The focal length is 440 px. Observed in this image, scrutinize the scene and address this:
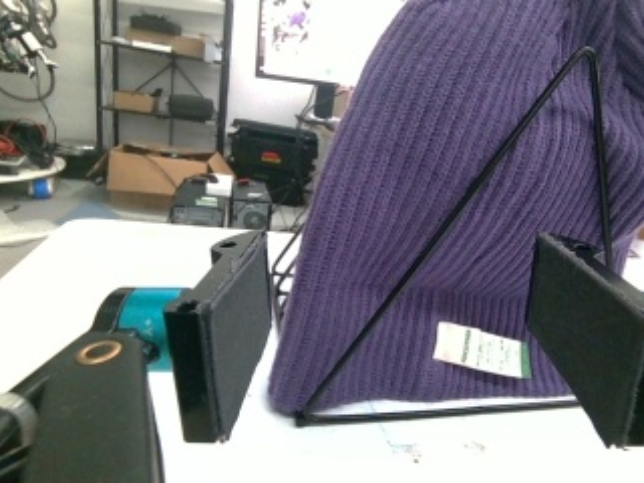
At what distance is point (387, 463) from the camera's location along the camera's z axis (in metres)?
0.189

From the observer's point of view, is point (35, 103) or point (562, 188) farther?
point (35, 103)

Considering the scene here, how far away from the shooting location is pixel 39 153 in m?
2.534

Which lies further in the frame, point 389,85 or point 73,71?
point 73,71

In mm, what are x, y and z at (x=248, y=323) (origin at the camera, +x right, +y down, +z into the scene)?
(-15, 17, 91)

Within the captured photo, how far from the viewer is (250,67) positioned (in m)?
2.957

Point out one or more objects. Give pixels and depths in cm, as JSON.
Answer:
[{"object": "knit", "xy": [494, 172], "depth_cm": 18.0}]

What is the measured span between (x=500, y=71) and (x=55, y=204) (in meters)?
2.632

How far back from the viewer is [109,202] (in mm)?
2505

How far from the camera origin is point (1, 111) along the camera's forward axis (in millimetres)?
2810

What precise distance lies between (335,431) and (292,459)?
1.02 inches

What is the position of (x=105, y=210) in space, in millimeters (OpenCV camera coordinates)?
(-1124, -163, 2380)

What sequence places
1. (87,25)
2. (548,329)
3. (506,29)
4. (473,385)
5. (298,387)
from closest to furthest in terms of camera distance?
(548,329) → (506,29) → (298,387) → (473,385) → (87,25)

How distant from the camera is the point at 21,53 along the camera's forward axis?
7.678 feet

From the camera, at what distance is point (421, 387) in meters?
0.226

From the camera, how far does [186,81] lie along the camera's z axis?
3012 mm

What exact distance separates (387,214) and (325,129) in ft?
4.796

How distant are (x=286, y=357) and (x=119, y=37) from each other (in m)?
3.215
